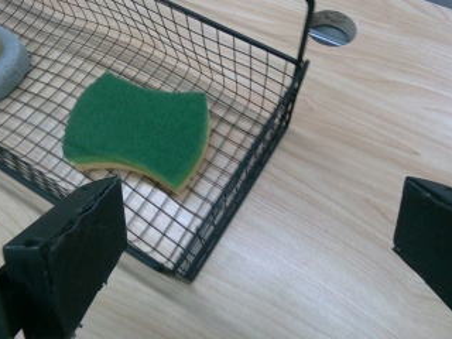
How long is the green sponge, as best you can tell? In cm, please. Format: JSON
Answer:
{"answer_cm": 10}
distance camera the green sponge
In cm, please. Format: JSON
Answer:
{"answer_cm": 22}
